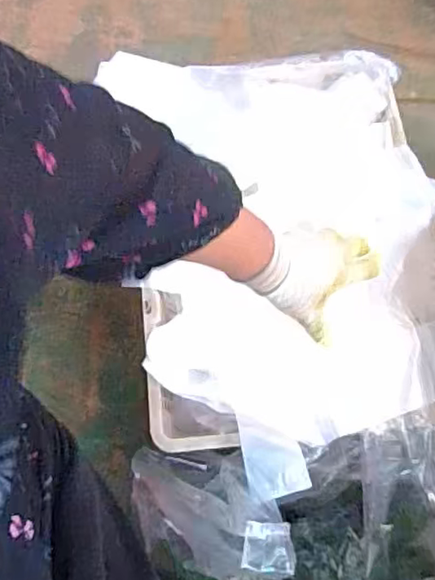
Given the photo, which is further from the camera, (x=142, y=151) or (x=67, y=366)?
(x=67, y=366)

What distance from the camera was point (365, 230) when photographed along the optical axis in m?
0.69

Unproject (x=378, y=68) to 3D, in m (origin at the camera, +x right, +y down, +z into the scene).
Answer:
(0.216, -0.302, 0.735)

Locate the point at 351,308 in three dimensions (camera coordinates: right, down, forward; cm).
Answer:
(15.0, 1.7, 64.0)

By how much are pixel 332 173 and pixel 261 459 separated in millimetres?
362

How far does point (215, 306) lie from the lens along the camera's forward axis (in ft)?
2.17

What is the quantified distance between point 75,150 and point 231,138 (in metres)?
0.45

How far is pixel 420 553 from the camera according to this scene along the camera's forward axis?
661 millimetres

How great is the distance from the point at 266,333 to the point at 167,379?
0.407 feet

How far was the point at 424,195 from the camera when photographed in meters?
0.68

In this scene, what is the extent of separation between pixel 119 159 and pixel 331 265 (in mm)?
284

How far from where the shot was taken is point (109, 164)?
11.79 inches

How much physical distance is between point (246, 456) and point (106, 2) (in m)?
0.82

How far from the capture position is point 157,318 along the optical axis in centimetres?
64.7

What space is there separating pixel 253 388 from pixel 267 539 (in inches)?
6.57

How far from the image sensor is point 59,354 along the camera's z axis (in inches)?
31.43

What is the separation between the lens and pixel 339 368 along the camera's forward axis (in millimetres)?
626

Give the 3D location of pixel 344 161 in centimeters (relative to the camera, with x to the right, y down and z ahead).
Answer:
(16.6, -17.1, 72.3)

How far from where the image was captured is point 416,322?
2.049 feet
